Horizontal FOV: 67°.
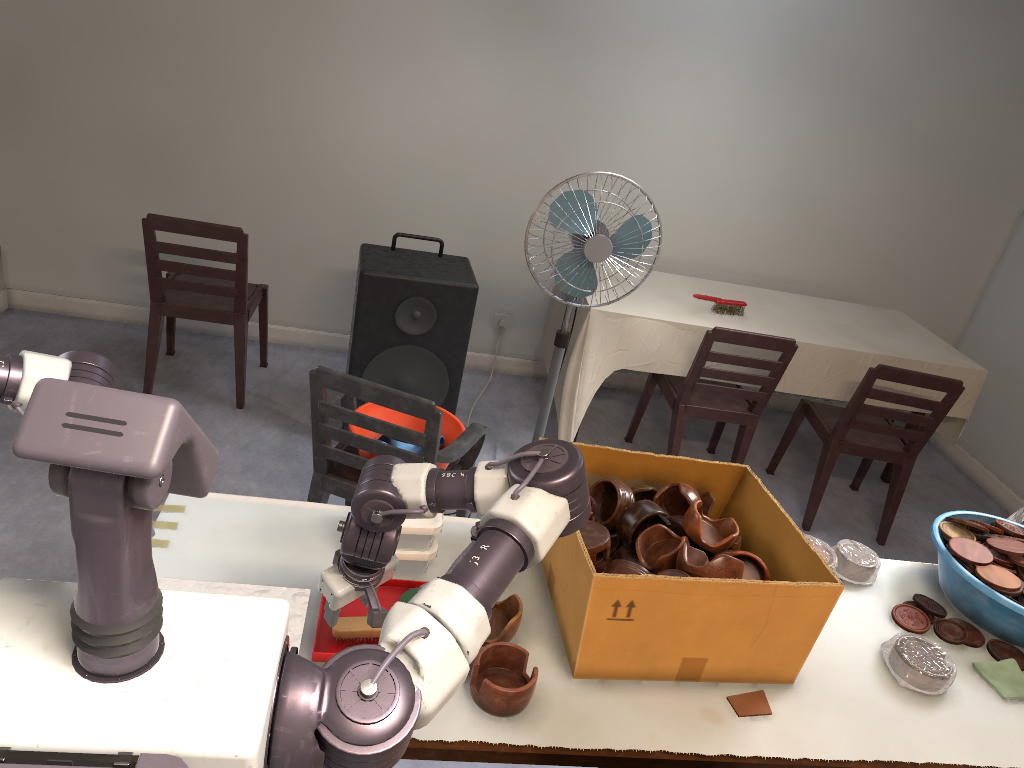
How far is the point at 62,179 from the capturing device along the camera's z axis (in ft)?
11.71

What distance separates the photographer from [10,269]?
3.73m

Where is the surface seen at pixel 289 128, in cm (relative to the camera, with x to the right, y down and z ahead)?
(-103.1, -118.4, 356.5)

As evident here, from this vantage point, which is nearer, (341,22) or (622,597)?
(622,597)

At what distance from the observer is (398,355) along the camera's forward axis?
311.8 cm

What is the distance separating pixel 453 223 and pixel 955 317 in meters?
2.90

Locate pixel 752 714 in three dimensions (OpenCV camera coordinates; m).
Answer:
(0.435, 0.598, 1.392)

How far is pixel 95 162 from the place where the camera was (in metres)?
3.55

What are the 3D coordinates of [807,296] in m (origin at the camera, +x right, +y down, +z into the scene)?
(1.552, -0.460, 4.041)

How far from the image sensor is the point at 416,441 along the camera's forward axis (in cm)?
213.2

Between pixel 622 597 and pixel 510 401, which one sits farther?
pixel 510 401

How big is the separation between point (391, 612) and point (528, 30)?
3.27 metres

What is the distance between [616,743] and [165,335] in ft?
10.91

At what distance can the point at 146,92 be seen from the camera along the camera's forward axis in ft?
11.28

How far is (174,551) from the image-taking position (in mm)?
1480

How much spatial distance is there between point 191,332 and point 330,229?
2.997 feet

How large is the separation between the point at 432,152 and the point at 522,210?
523 mm

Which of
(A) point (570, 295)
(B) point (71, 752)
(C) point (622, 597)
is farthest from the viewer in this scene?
(A) point (570, 295)

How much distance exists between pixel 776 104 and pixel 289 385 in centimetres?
271.1

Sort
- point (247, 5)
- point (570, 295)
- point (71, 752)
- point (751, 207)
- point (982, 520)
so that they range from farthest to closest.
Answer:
1. point (751, 207)
2. point (247, 5)
3. point (570, 295)
4. point (982, 520)
5. point (71, 752)

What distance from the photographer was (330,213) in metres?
3.76

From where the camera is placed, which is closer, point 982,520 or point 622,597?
point 622,597

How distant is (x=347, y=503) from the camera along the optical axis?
2.83 m
